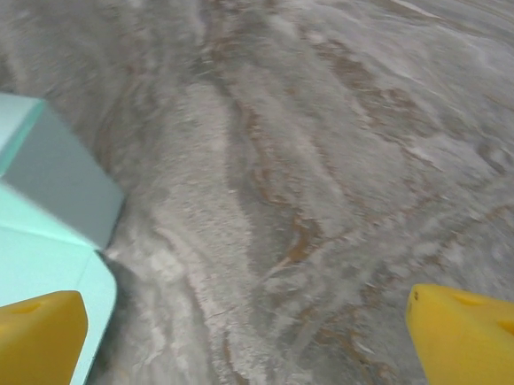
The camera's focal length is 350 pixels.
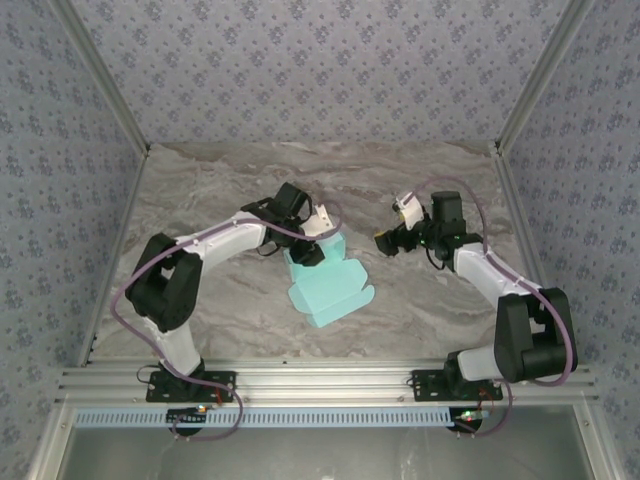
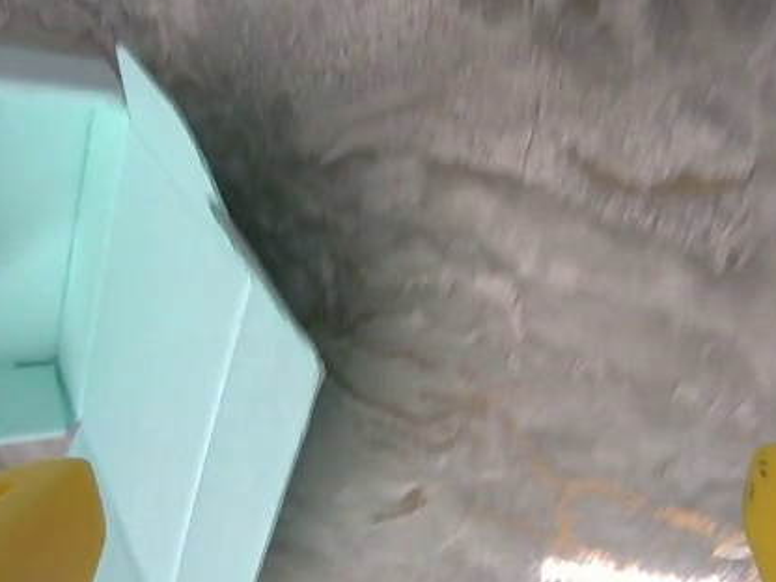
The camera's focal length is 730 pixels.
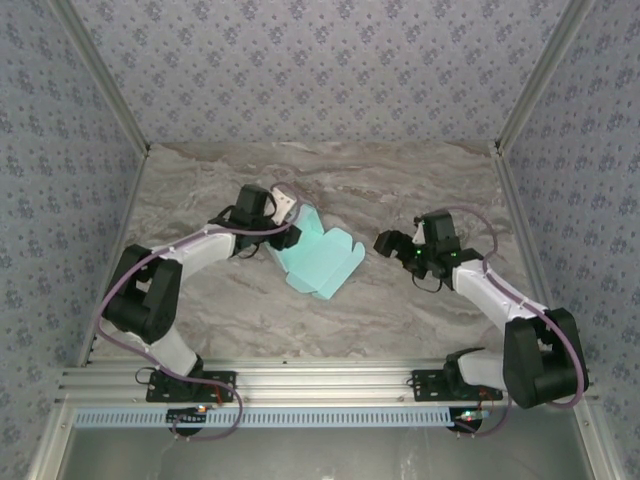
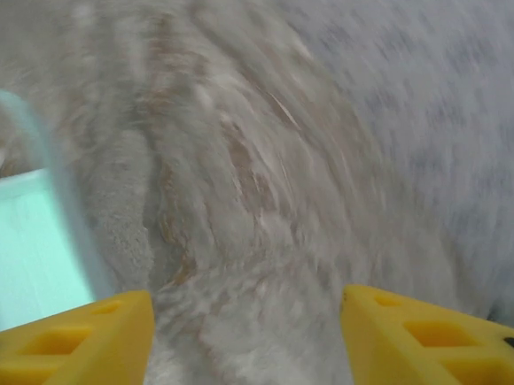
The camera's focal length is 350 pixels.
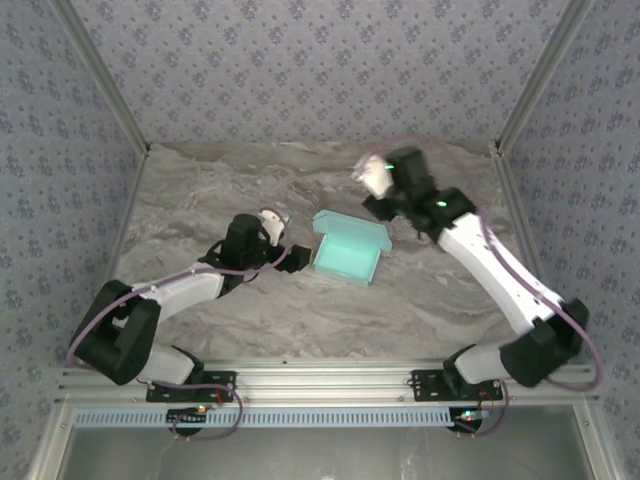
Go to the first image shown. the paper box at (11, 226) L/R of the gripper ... left
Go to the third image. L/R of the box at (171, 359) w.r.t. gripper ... left
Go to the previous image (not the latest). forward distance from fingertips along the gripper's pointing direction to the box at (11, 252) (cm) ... 16.3
